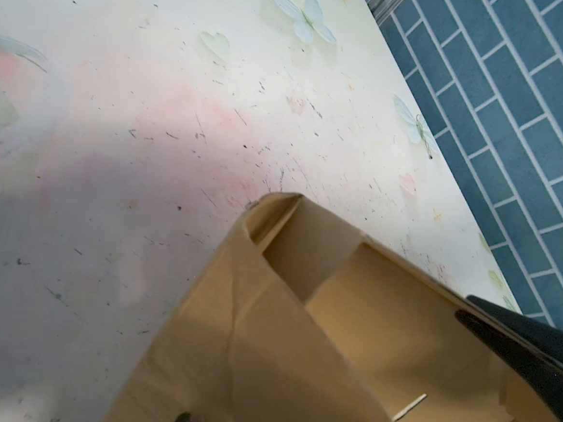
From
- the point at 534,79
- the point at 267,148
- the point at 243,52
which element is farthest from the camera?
the point at 534,79

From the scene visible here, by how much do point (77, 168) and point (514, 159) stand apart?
64.1 centimetres

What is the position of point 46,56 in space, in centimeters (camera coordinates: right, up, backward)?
(-16.7, 10.2, -22.8)

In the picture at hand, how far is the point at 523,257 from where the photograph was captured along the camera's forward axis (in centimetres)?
58.6

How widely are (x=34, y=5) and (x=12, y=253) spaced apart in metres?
0.18

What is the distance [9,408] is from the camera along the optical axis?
0.14 meters

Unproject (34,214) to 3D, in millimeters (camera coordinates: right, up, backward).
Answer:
(-147, -2, -184)

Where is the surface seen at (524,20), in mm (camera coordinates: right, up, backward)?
(367, 268, -544)

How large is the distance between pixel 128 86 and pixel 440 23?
589 mm

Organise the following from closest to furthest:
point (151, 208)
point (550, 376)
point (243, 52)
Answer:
point (550, 376), point (151, 208), point (243, 52)

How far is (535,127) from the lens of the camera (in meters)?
0.55

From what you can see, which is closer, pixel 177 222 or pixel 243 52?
pixel 177 222

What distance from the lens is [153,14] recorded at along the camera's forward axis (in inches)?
12.05

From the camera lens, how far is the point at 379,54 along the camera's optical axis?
1.912ft

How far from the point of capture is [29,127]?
202 mm

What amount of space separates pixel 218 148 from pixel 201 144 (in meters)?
0.02

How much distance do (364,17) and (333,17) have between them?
0.10 m

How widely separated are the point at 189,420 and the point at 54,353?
0.13 m

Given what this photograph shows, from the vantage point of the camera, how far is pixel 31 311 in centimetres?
16.4

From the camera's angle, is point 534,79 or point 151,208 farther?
point 534,79

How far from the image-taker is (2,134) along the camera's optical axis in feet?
0.63

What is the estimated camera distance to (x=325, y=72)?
0.45 metres

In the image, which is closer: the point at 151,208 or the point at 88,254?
the point at 88,254
